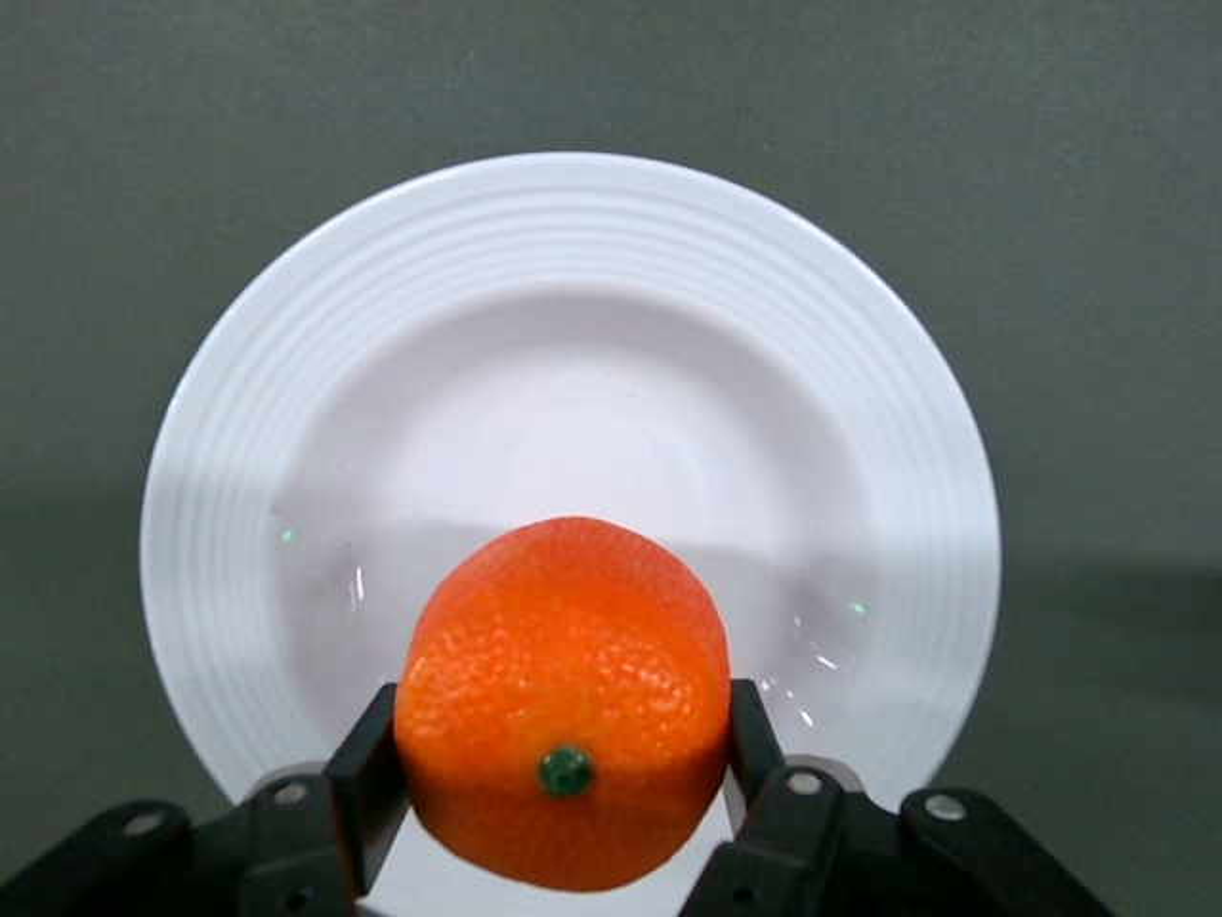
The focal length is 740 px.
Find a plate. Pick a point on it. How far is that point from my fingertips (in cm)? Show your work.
Where the fingertips would meet: pixel (570, 746), depth: about 16.4 cm
Plate: pixel (510, 342), depth: about 19.4 cm
Forward = object depth - fingertip depth = 19.4 - 16.4 = 3.0 cm
Right of the fingertips: about -1.7 cm
Down from the fingertips: about -9.5 cm
Total distance = sqrt(forward^2 + right^2 + down^2) = sqrt(3.0^2 + (-1.7)^2 + (-9.5)^2) = 10.1 cm
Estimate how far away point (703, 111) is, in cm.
19.8
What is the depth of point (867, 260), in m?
0.207
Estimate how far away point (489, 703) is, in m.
0.121
